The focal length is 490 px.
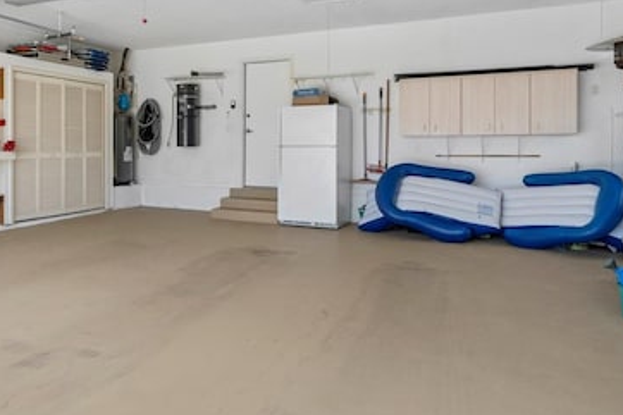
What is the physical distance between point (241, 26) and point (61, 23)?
2.60 metres

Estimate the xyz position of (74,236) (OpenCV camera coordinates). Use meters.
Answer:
(-2.95, 0.37, 5.72)

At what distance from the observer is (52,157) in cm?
668

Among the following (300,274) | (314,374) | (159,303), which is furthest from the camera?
(300,274)

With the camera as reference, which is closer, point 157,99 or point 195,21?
point 195,21

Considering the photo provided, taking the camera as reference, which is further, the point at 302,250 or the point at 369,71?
the point at 369,71

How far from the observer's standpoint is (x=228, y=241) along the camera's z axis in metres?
5.73

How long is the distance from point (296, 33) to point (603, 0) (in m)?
3.89

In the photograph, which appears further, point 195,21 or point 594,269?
point 195,21

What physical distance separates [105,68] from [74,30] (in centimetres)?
123

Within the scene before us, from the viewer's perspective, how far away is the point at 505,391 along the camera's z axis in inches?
99.5

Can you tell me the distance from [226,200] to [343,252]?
2955 mm

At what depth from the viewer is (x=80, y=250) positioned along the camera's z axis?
499 centimetres

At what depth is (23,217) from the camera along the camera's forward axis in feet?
20.7

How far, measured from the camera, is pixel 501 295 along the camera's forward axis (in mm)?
4080

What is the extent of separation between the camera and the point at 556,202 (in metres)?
6.11

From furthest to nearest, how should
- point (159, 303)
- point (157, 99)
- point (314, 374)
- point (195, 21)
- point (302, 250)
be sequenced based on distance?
point (157, 99) > point (195, 21) > point (302, 250) > point (159, 303) > point (314, 374)

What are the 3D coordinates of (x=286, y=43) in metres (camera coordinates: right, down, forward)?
(-0.42, -2.62, 7.58)

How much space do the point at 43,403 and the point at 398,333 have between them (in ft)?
6.58

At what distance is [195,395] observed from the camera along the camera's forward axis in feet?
7.36

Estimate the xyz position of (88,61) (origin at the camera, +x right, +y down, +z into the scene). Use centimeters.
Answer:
(-372, -243, 744)

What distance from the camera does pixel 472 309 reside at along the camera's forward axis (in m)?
3.72

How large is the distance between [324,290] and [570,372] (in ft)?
5.54
